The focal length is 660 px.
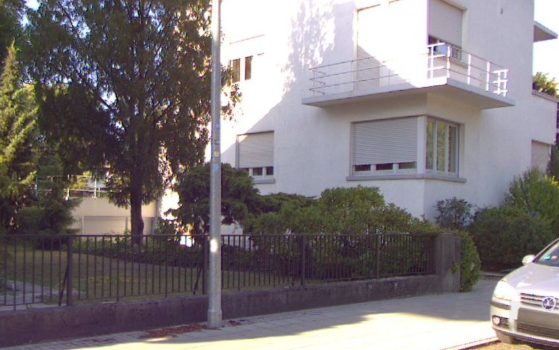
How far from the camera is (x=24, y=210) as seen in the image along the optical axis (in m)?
20.4

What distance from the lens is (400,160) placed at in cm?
2004

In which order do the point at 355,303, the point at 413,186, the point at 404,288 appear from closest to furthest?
1. the point at 355,303
2. the point at 404,288
3. the point at 413,186

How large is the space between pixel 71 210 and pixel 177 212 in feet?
22.7

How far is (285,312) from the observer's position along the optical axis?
9375mm

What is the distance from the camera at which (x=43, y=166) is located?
19.7 meters

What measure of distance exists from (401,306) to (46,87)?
9.22m

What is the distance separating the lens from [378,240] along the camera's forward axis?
12435mm

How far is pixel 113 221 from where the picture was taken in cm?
2059

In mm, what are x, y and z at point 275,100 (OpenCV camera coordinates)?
(-210, -2402, 22813)

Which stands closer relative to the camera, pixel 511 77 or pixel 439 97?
pixel 439 97

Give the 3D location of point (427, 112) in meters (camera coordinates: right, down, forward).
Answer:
(4.00, -1.65, 19.69)

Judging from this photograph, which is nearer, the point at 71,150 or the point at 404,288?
the point at 404,288

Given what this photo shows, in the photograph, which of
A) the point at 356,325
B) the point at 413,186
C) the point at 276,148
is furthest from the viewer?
the point at 276,148

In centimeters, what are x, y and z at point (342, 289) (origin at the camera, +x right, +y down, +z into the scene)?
(96, 174, 1069)

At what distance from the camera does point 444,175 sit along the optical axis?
65.7 feet

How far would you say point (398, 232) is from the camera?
1292 centimetres

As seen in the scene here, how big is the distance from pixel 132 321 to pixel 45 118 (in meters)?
8.90

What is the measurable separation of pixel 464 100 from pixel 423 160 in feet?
8.80

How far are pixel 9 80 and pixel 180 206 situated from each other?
13.3 m

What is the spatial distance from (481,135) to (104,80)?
12.1 m

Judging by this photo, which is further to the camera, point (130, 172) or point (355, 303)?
point (130, 172)

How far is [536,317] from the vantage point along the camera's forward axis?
26.0ft
